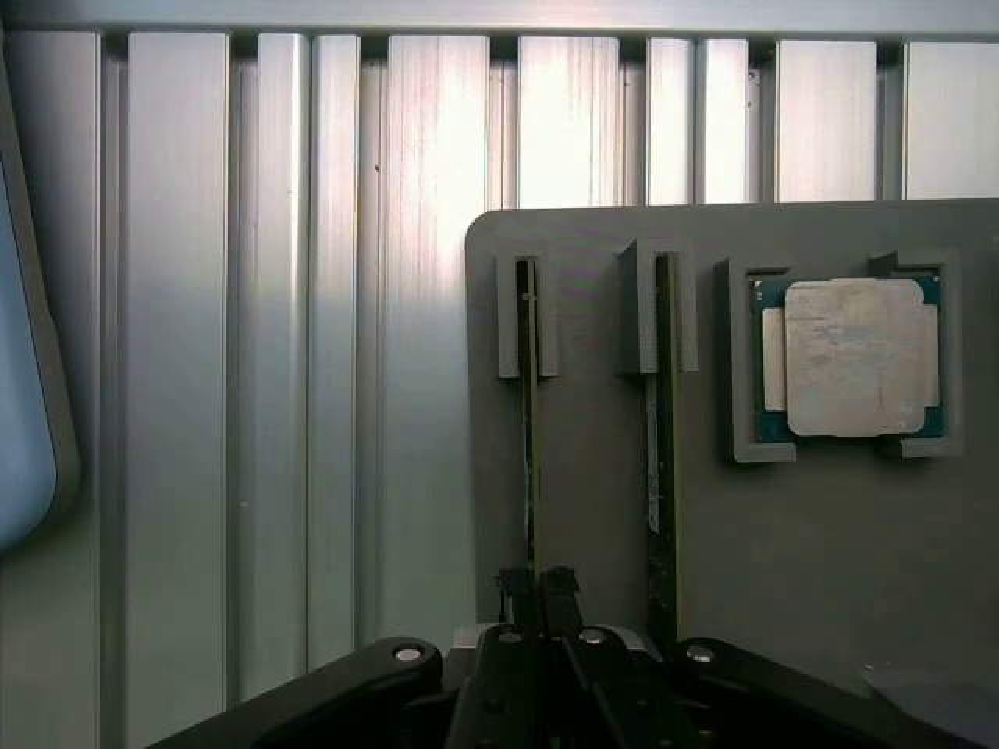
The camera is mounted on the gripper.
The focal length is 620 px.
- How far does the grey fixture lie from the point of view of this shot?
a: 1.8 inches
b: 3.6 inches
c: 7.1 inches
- c
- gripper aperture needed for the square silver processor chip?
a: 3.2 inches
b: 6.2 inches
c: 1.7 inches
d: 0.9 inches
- c
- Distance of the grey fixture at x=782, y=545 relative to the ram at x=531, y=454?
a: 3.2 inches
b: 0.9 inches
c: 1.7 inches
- a
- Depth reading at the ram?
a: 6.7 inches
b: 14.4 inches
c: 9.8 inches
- a
